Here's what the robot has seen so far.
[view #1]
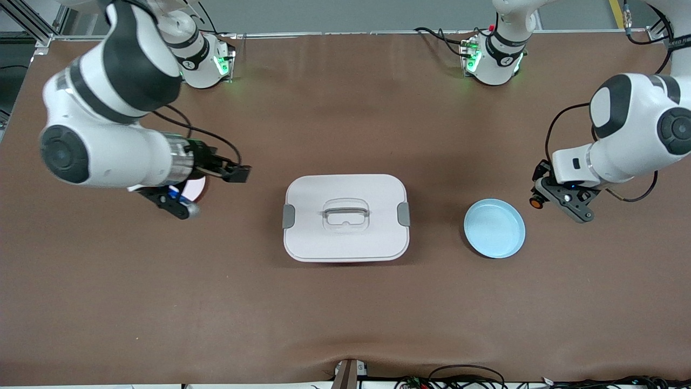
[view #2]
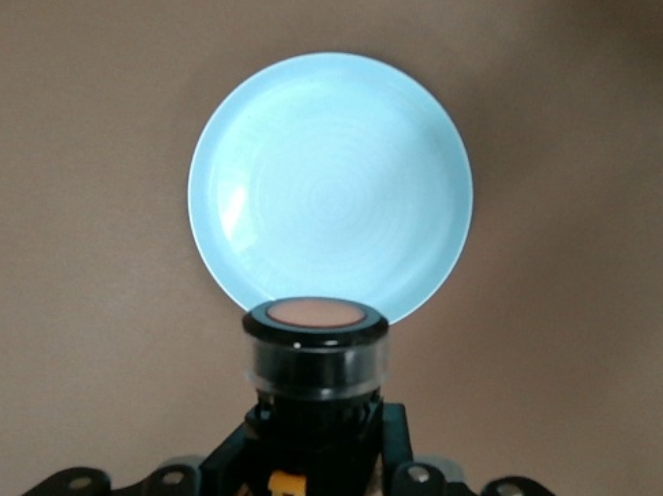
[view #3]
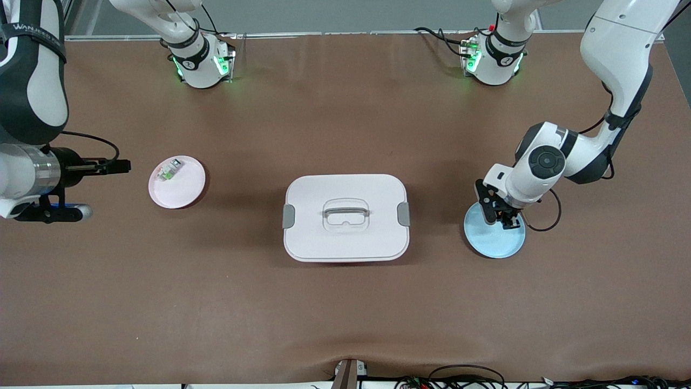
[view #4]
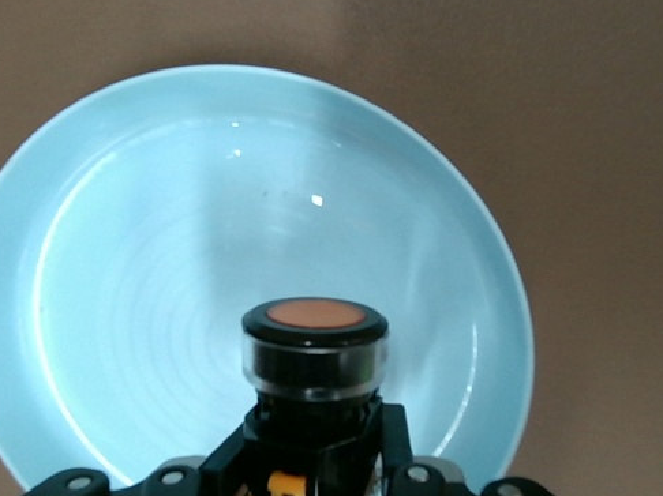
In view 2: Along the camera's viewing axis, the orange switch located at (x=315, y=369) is 124 mm out.
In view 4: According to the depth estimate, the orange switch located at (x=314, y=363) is 122 mm from the camera.
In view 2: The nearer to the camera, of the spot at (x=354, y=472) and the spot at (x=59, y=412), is the spot at (x=354, y=472).
